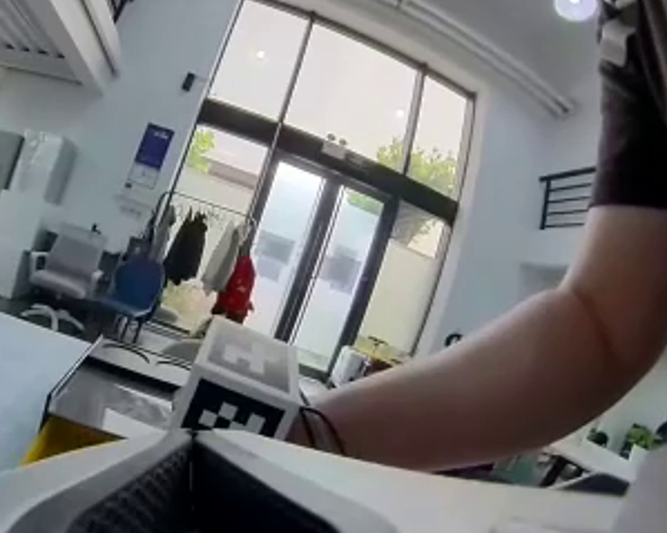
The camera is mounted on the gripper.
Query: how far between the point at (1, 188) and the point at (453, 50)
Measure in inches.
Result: 234
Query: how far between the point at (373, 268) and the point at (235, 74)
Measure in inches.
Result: 114
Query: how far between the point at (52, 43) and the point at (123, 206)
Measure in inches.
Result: 78
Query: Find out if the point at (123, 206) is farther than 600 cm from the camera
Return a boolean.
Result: false
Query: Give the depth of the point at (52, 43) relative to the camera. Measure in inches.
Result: 88
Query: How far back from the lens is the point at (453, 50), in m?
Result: 4.61
